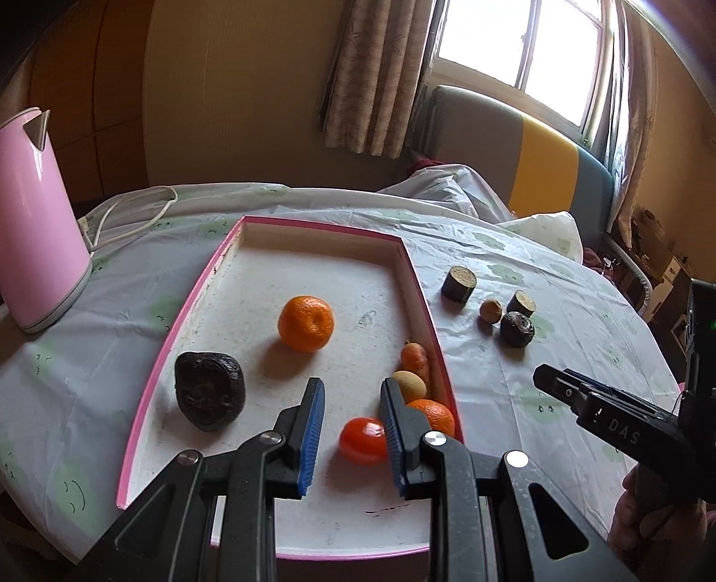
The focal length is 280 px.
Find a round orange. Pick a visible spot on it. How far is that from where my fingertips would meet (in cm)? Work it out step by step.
Where the fingertips would meet: at (351, 384), depth ≈ 13.1 cm
Round orange: at (305, 323), depth ≈ 18.4 cm
Forward = object depth - fingertip depth = 18.4 - 13.1 = 5.3 cm
Right of the fingertips ≈ -3.1 cm
Down from the fingertips ≈ -2.8 cm
Distance = sqrt(forward^2 + right^2 + down^2) = sqrt(5.3^2 + (-3.1)^2 + (-2.8)^2) = 6.7 cm
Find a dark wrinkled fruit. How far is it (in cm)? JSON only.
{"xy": [210, 391], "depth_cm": 13.9}
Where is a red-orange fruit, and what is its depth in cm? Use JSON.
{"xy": [361, 439], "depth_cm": 14.0}
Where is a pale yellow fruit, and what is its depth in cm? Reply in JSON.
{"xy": [410, 383], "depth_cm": 17.2}
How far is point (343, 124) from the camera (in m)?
0.880
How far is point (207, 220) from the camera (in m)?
0.322
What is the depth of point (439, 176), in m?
0.700
